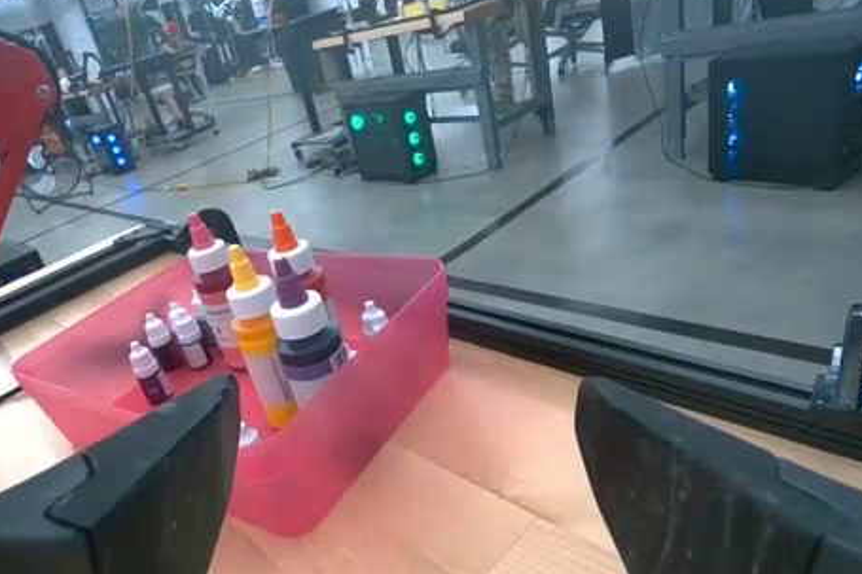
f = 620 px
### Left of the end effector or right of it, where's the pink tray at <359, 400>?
Looks like left.

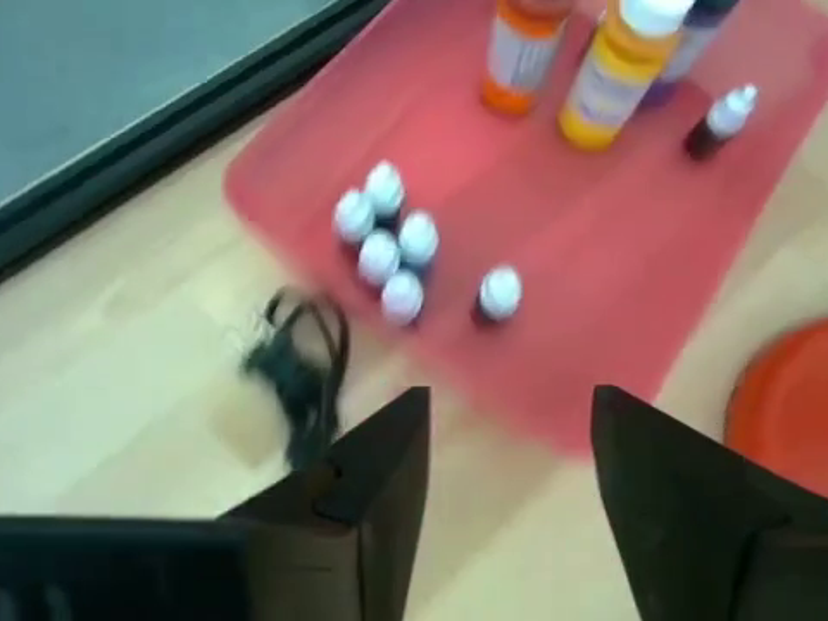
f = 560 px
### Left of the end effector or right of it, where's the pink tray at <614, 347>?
Looks like right.

